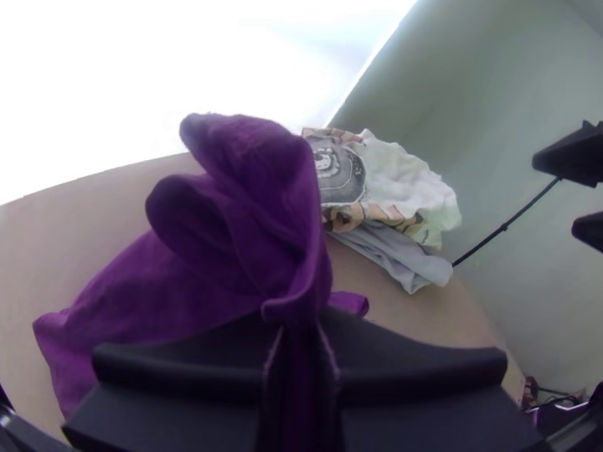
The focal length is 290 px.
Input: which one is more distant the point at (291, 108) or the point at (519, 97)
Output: The point at (519, 97)
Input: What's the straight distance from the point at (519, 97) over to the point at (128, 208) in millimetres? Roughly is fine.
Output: 1782 mm
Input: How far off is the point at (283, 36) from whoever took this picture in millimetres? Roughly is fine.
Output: 542 mm
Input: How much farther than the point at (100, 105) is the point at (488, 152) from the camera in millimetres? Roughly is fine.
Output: 969 mm
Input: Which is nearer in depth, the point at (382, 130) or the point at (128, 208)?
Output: The point at (128, 208)
